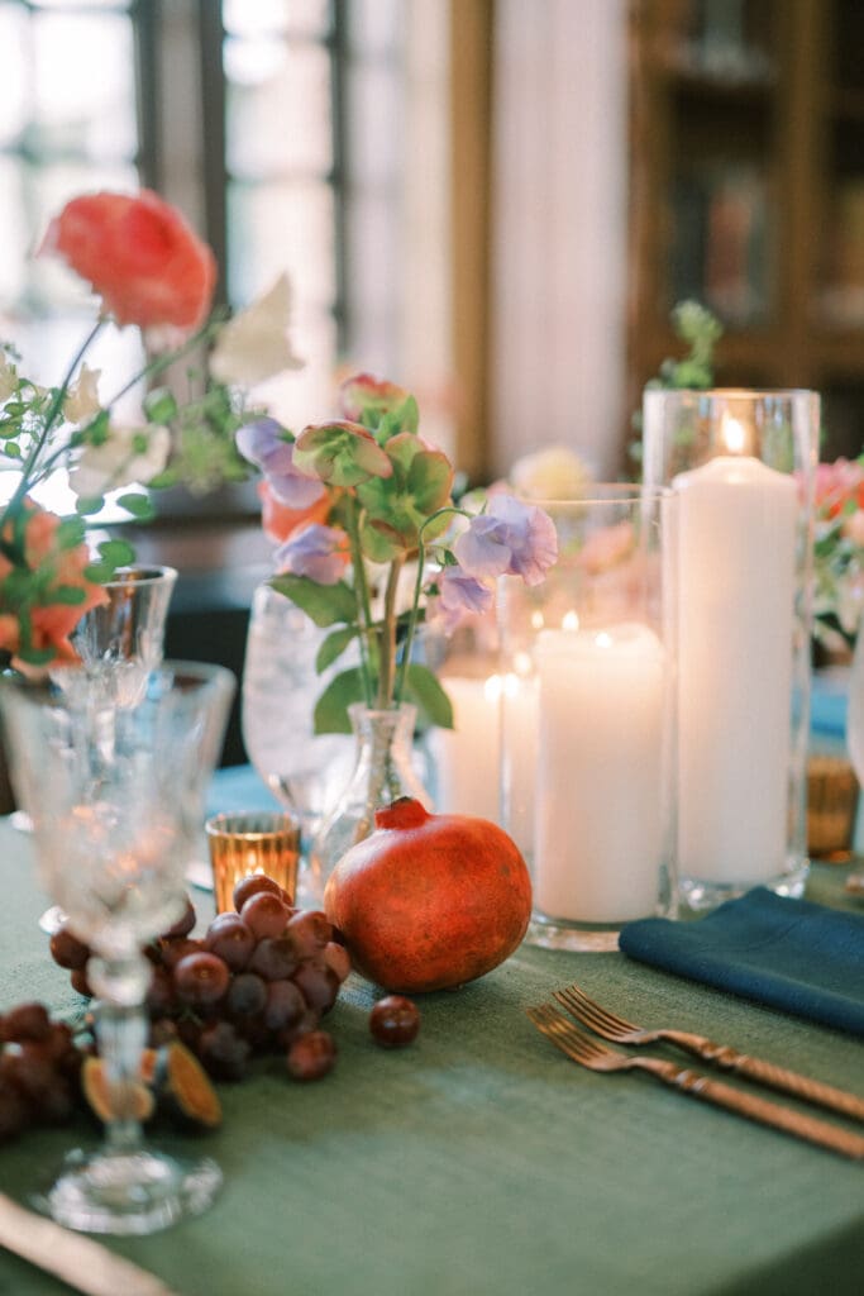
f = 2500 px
The longest measurement of the crystal goblet located at 115,657 is around 16 cm.
The real width of the pomegranate located at 430,899 is roughly 8 cm.
Straight-line distance, the flower arrangement located at 381,537 to the pomegranate located at 430,899: 17 cm.
Measured across, the flower arrangement located at 381,537 comes to 12 cm.
The object referred to as the glass cylinder vase located at 740,630 is roughly 24 cm long.
